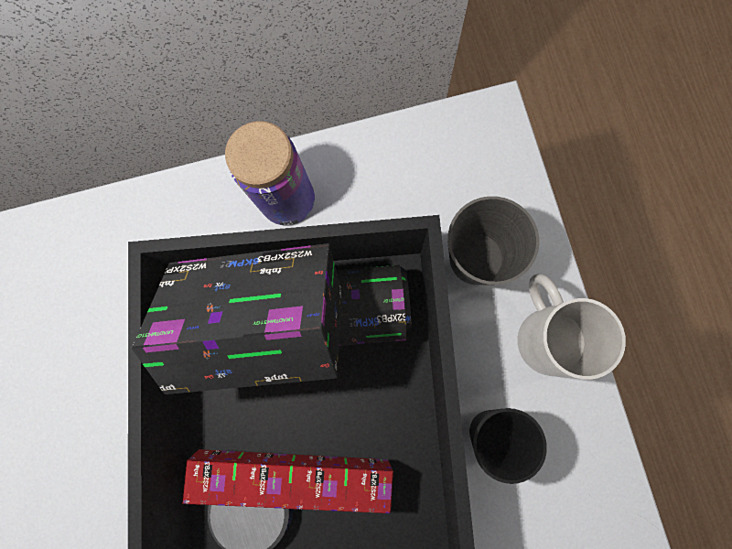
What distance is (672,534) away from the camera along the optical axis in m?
1.278

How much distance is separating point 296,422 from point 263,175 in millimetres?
276

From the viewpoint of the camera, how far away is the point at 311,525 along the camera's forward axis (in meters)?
0.551

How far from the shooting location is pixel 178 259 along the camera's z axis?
1.731ft

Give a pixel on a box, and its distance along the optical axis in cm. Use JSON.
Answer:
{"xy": [288, 481], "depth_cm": 48.3}

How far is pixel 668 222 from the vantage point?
1409 mm

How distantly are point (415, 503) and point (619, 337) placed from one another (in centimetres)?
27.4

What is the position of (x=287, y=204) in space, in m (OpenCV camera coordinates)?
(-0.082, -0.074, 0.535)

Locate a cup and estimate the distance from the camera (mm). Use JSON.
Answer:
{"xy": [492, 242], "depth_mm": 592}

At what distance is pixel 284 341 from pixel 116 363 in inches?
11.91

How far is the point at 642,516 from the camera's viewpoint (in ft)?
1.775

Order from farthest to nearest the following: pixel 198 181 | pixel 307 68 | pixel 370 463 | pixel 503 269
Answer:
pixel 307 68
pixel 198 181
pixel 503 269
pixel 370 463

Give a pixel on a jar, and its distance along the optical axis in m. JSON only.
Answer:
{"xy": [270, 172], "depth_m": 0.470}

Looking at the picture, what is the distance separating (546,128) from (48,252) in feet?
4.283

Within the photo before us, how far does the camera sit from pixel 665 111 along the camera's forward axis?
4.797 ft

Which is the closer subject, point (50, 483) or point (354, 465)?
point (354, 465)

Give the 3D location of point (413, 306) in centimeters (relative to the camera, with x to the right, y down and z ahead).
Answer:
(5.4, 3.7, 58.5)

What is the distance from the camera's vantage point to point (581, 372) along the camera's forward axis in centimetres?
51.5

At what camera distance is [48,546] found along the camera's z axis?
56.2 centimetres

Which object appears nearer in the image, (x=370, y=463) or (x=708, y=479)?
(x=370, y=463)
